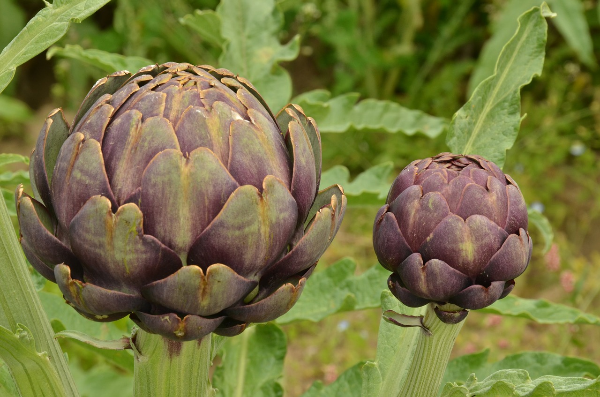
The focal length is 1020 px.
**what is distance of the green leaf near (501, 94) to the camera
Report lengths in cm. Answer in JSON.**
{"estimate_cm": 34.8}

